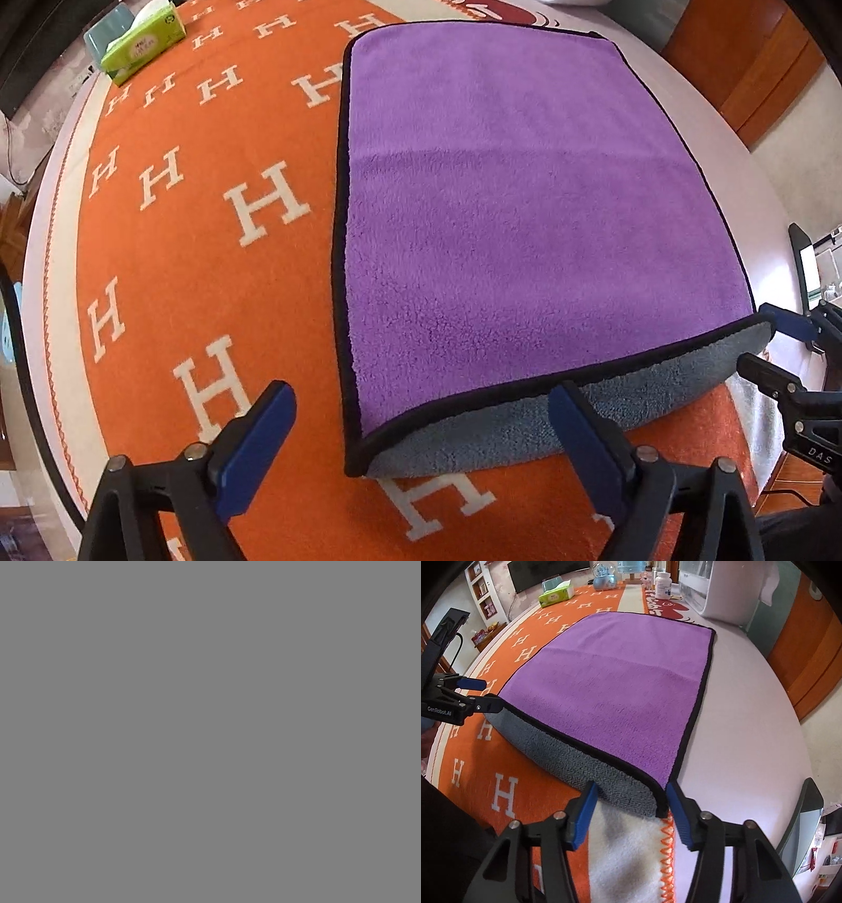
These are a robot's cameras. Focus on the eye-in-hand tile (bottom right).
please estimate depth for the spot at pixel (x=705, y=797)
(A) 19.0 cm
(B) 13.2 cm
B
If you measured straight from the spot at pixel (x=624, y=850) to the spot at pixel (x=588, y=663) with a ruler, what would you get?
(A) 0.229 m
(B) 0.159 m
A
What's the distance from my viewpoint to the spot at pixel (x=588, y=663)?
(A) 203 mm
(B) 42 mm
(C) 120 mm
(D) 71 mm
A
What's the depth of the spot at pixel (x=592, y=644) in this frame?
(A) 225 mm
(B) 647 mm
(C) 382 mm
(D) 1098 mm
A
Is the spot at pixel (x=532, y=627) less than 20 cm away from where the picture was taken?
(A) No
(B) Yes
A
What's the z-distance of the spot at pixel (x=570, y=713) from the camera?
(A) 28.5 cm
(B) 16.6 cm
B
